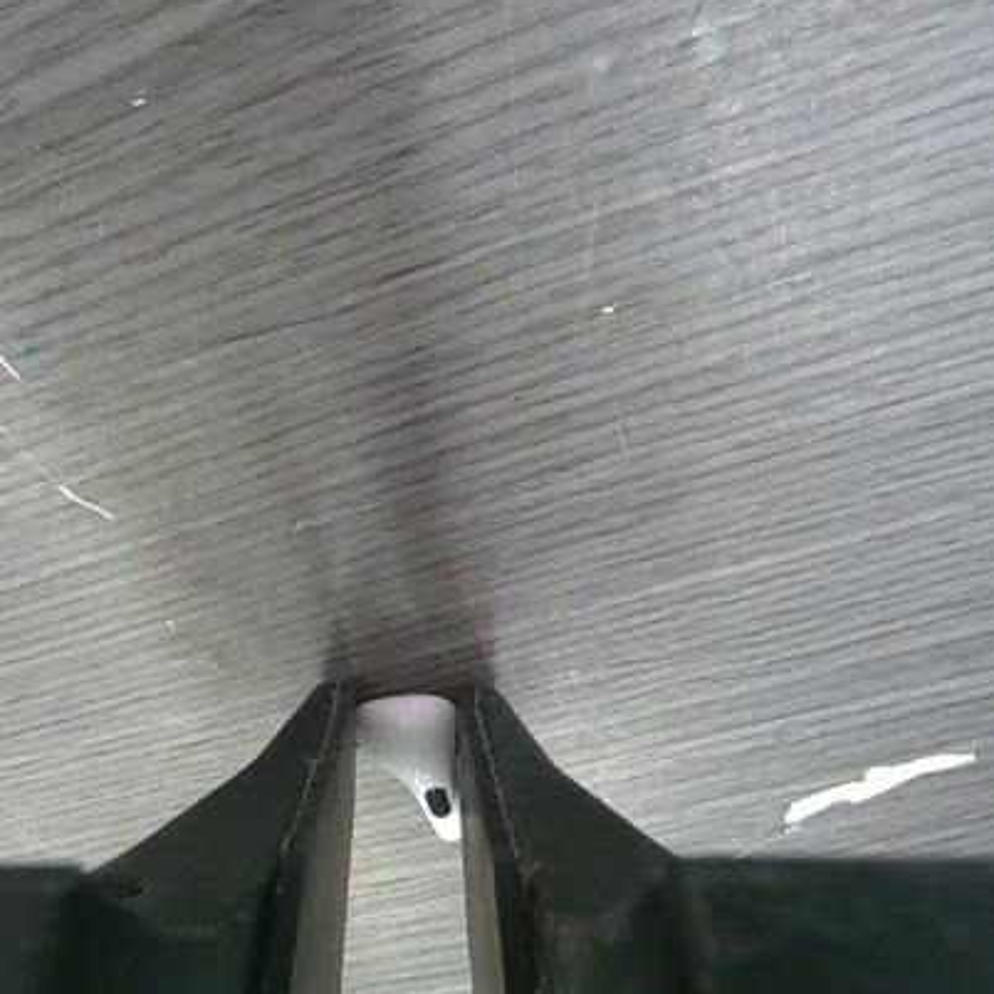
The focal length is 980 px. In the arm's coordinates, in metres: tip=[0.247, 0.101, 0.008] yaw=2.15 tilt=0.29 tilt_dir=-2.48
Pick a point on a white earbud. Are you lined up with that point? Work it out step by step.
White earbud: pixel (404, 730)
Spot straight below the gripper: (407, 708)
Gap right in the picture ≈ 0.000 m
Gap up in the picture ≈ 0.000 m
Picture right, in the arm's axes = (cos(yaw), sin(yaw)) = (cos(2.15), sin(2.15)) = (-0.547, 0.837)
Picture up, in the arm's axes = (-sin(yaw), cos(yaw)) = (-0.837, -0.547)
Move = gap right · picture right + gap up · picture up = 0.000 · (-0.547, 0.837) + 0.000 · (-0.837, -0.547) = (0.000, 0.000) m
Goal = tip + move = (0.247, 0.101) + (0.000, 0.000) = (0.247, 0.101) m
Length of the move = √(0.000² + 0.000²) = 0.000 m
Lined up (within 0.02 m)? 0.000 < 0.02, so yes
